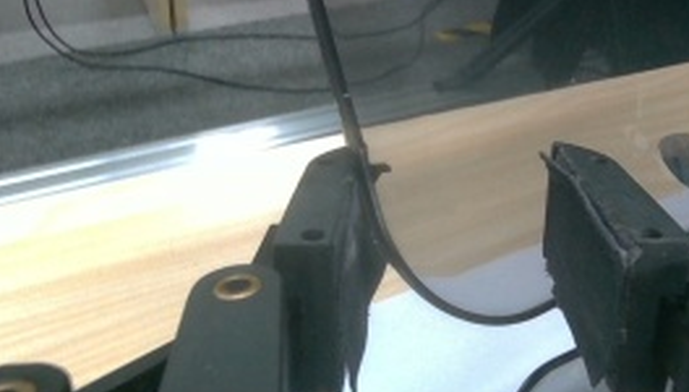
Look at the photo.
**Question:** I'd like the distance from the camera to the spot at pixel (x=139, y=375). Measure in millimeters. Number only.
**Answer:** 69

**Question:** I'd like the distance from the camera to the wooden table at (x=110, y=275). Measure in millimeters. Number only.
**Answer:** 219

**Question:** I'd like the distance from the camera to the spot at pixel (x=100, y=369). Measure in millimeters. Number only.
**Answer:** 194

